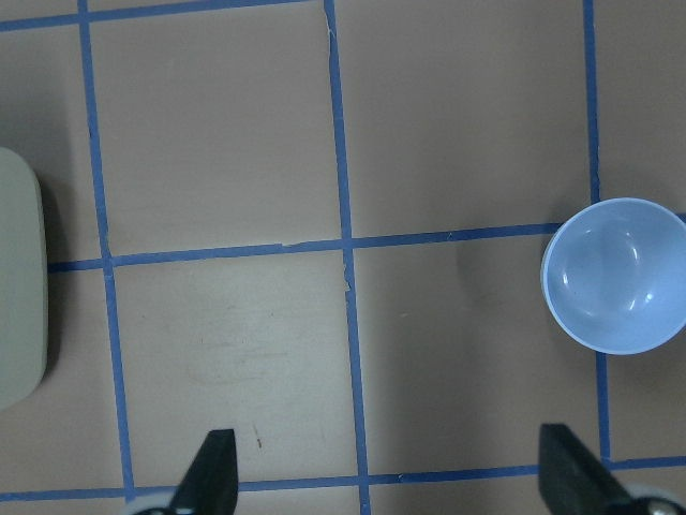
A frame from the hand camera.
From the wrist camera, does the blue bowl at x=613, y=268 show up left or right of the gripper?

right

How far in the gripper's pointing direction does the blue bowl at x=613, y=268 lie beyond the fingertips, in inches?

about 12.5 in

